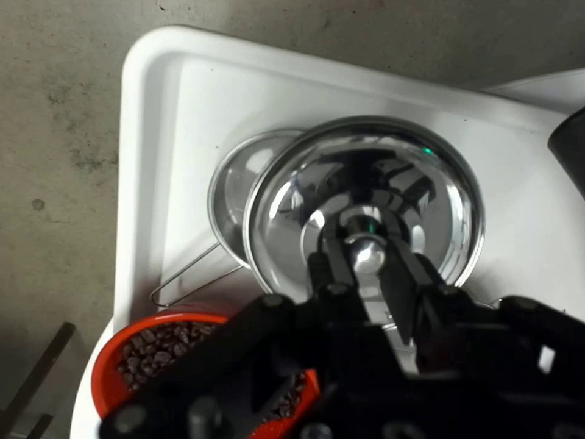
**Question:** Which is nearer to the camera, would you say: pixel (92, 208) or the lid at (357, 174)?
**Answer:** the lid at (357, 174)

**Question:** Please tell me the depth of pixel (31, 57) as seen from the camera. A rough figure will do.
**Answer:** roughly 997 millimeters

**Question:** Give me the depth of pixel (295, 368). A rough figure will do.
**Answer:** roughly 123 millimeters

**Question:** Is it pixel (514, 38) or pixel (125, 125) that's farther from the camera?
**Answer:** pixel (514, 38)

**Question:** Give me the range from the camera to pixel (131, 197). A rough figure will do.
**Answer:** roughly 264 millimeters

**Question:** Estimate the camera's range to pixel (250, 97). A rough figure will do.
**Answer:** roughly 256 millimeters

